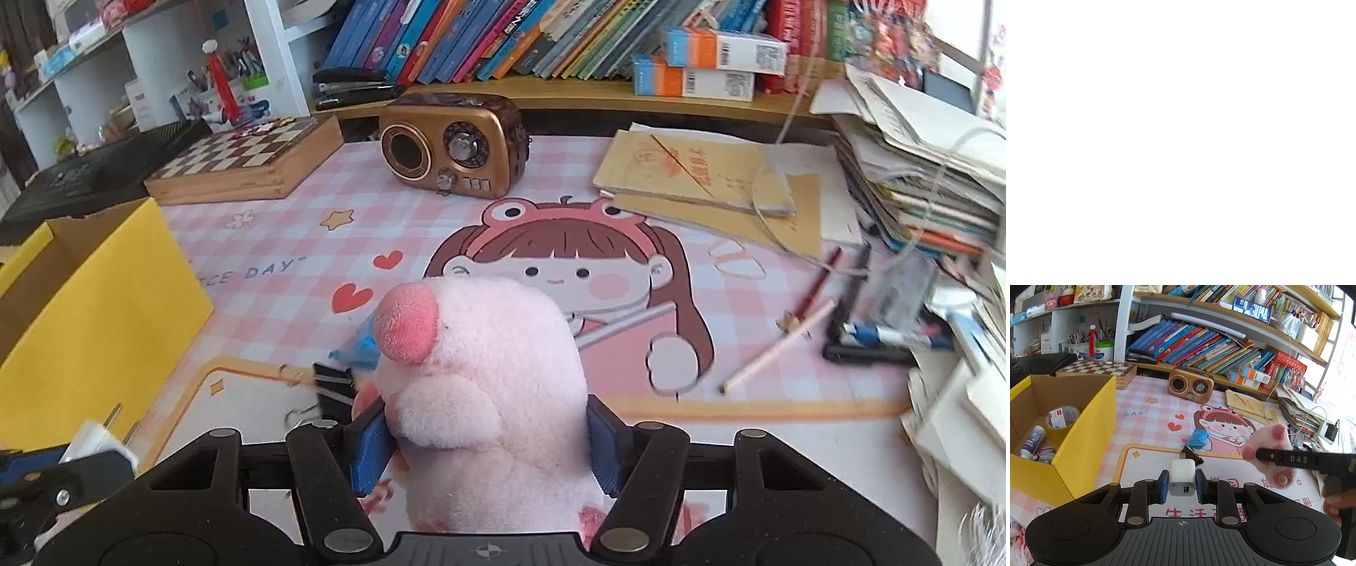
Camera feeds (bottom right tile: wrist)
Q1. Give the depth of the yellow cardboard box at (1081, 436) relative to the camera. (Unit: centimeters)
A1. Its depth is about 16.3 cm.

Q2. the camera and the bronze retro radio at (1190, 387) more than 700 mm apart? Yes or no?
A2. no

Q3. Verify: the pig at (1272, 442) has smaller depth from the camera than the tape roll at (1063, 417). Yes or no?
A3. yes

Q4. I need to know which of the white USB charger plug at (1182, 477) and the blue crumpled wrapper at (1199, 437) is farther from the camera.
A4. That's the blue crumpled wrapper.

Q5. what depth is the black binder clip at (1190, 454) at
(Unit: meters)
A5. The black binder clip at (1190, 454) sits about 0.297 m away.

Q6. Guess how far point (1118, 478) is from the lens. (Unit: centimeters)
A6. Around 24.0 cm.

